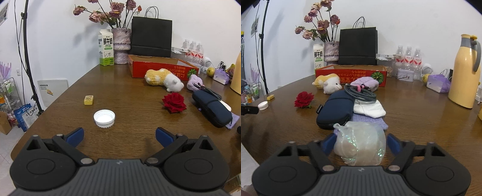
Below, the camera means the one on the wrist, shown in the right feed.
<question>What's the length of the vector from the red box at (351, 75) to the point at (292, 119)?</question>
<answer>31.0 centimeters</answer>
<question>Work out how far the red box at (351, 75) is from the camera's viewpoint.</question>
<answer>46.4 centimeters</answer>
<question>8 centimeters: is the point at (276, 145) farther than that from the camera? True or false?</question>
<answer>true</answer>
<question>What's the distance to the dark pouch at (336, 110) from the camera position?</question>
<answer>21.0 centimeters</answer>
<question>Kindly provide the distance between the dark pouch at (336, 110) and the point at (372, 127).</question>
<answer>11.0 centimeters</answer>
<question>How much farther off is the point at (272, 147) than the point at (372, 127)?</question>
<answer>2.5 centimeters</answer>
